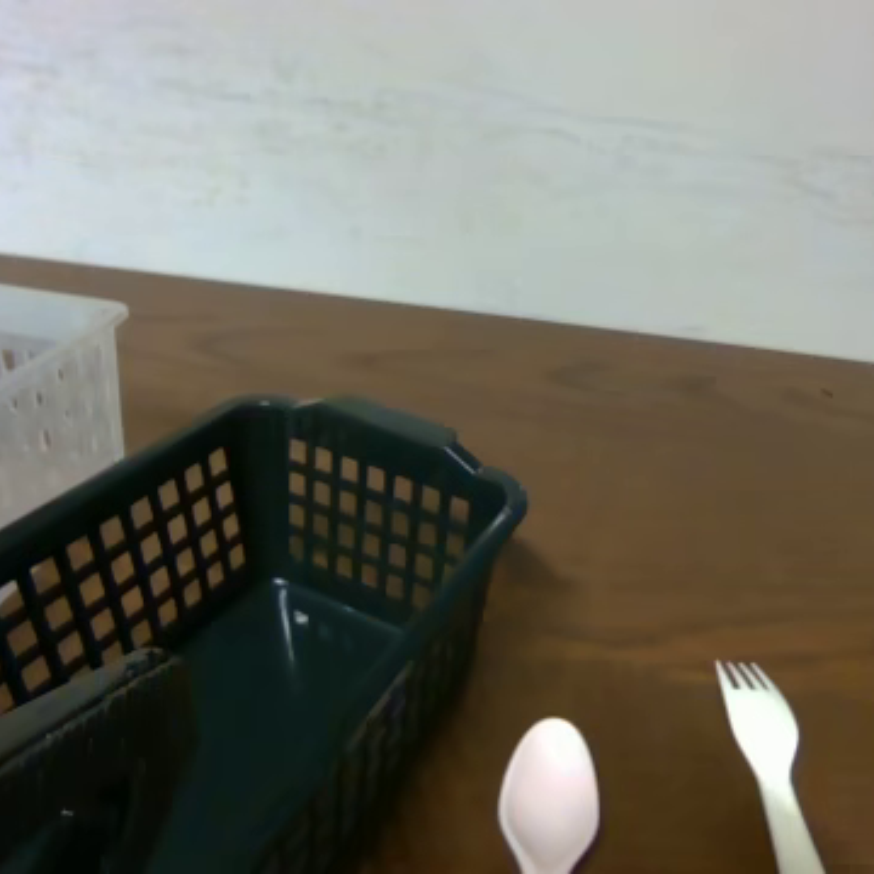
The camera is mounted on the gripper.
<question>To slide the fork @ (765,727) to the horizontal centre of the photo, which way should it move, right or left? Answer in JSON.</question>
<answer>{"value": "left"}</answer>
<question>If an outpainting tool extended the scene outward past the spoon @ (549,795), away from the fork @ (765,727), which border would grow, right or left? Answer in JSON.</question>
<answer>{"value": "left"}</answer>
